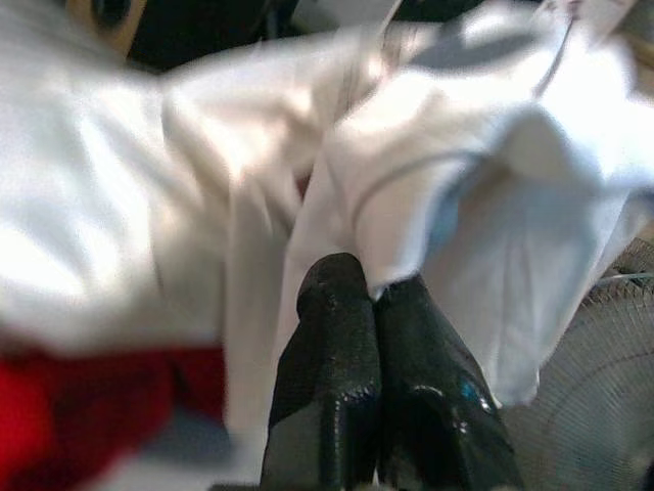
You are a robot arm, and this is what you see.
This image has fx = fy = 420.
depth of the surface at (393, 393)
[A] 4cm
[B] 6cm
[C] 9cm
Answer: [B]
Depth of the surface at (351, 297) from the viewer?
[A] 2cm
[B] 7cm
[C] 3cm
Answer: [B]
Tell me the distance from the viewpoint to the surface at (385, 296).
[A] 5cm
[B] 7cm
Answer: [B]
